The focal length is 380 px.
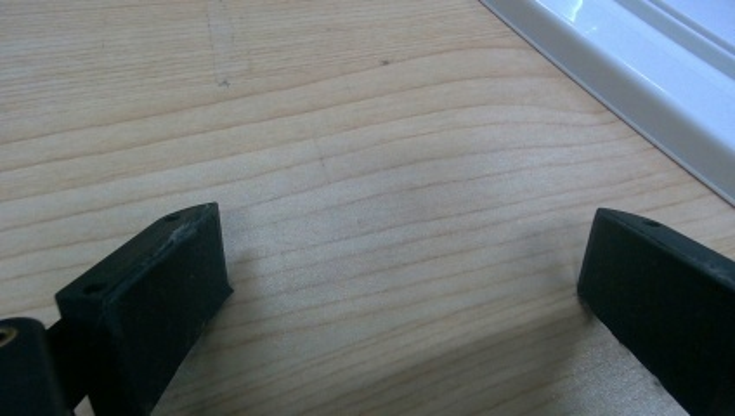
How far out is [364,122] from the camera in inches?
4.69

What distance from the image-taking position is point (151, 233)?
74 millimetres

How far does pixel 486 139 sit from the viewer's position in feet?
0.383

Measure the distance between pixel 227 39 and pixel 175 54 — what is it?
0.019 metres

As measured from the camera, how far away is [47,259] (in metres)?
0.099

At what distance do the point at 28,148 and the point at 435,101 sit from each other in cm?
12.7

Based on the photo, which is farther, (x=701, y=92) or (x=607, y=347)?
(x=701, y=92)

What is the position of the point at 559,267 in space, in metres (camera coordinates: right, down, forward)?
(0.051, 0.016, 0.099)

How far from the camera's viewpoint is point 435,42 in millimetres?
135

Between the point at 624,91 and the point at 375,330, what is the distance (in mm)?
107

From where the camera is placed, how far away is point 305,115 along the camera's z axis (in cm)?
12.0

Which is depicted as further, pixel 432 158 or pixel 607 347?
pixel 432 158

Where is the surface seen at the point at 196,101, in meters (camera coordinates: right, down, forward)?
(-0.056, -0.035, 0.122)

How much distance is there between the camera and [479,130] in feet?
0.387

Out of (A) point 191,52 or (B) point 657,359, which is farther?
(A) point 191,52

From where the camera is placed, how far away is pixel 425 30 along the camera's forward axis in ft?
0.450

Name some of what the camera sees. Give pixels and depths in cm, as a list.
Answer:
- white lid (624,78): 11.7 cm
- table (347,130): 11.8 cm
